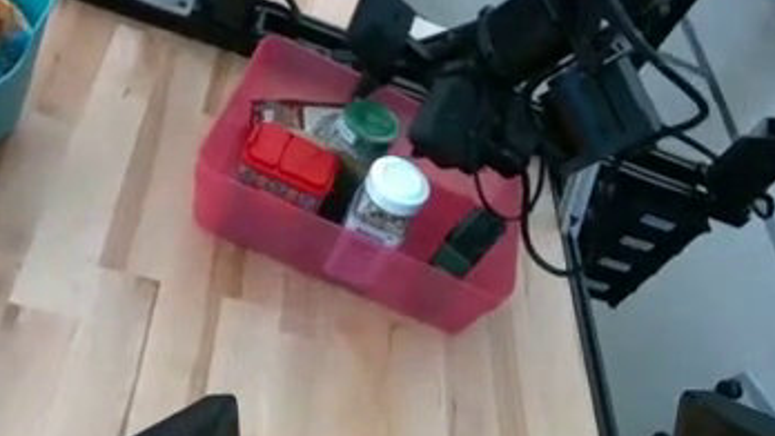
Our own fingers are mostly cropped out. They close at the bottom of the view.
Operator: Determine how far the end effector tips are from the green-lidded jar at (368, 125).
A: 11.6 inches B: 17.5 inches
Robot: B: 17.5 inches
Operator: Within 0.9 inches, is the end effector aimed at the white-capped jar at (388, 201)?
A: No B: Yes
Robot: A: No
Operator: What lateral offset separates the dark block at (468, 241) from the gripper's fingertips?
A: right: 1.7 inches B: left: 1.7 inches
Robot: A: right: 1.7 inches
Operator: How far away from the fingertips is the red-lidded container at (281, 165)?
A: 16.5 inches B: 7.8 inches C: 3.7 inches D: 34.8 inches
Robot: A: 16.5 inches
